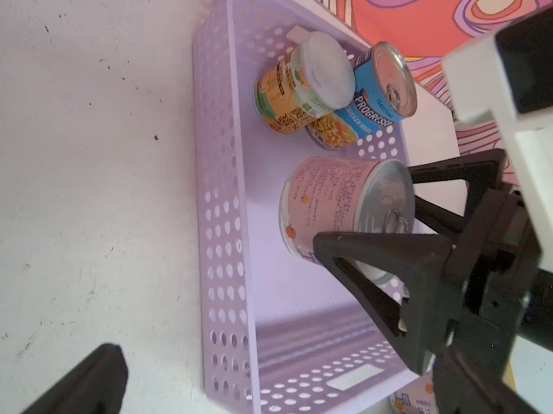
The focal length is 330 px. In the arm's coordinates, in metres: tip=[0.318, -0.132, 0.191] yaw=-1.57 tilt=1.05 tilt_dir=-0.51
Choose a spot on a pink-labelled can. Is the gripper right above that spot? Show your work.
Pink-labelled can: at (352, 195)
Where the gripper would land: (107, 340)
Gap right in the picture ≈ 0.083 m
Gap up in the picture ≈ 0.076 m
Picture right, in the arm's axes = (cos(yaw), sin(yaw)) = (cos(-1.57), sin(-1.57)) = (0.001, -1.000)
Picture up, in the arm's axes = (-sin(yaw), cos(yaw)) = (1.000, 0.001)
Move = gap right × picture right + gap up × picture up = 0.083 × (0.001, -1.000) + 0.076 × (1.000, 0.001) = (0.076, -0.083) m
Target = tip + move = (0.318, -0.132) + (0.076, -0.083) = (0.394, -0.215) m
Length of the move = √(0.076² + (-0.083)²) = 0.113 m
Lined up (within 0.02 m)? 0.113 ≥ 0.02, so no
